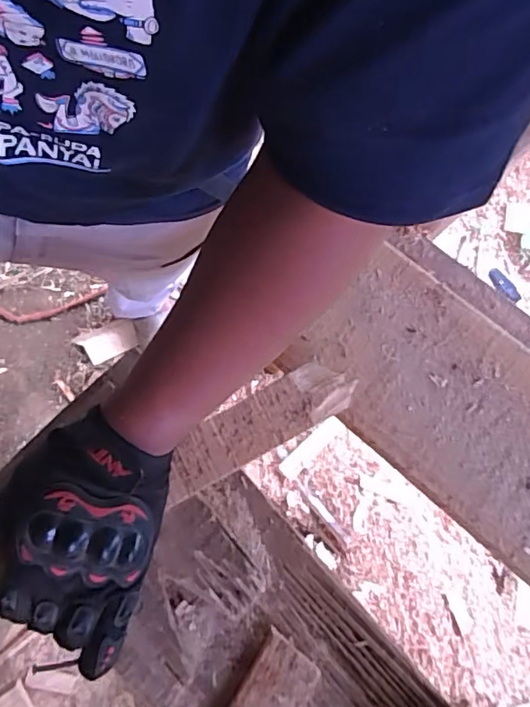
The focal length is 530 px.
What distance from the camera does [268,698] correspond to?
1.448 feet

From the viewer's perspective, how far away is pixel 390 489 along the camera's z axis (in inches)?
48.87

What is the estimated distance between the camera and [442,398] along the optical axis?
20.34 inches

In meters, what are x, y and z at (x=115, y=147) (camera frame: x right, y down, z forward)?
(-0.091, -0.125, 0.293)

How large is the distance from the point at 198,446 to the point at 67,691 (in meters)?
0.82

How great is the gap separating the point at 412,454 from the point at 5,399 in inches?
36.99

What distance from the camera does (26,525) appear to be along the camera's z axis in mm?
377

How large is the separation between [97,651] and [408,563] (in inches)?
33.90

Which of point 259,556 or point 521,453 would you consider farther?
point 521,453

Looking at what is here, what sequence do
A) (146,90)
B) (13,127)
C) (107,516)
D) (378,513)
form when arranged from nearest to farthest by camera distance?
(146,90) < (13,127) < (107,516) < (378,513)

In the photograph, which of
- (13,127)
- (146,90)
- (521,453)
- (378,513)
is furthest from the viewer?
(378,513)

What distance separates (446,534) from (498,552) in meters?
0.87

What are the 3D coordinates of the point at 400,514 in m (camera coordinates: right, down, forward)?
(0.256, 0.295, 1.205)

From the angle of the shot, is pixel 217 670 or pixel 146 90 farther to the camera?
pixel 217 670

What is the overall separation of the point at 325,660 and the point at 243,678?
0.207ft

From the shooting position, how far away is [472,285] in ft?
1.85

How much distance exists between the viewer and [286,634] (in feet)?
1.51

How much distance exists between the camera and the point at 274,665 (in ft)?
1.46

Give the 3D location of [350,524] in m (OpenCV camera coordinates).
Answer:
(0.149, 0.302, 1.142)

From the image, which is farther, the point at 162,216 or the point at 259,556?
the point at 162,216

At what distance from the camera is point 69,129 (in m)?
0.28

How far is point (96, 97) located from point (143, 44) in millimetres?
60

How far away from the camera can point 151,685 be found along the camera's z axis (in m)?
0.42
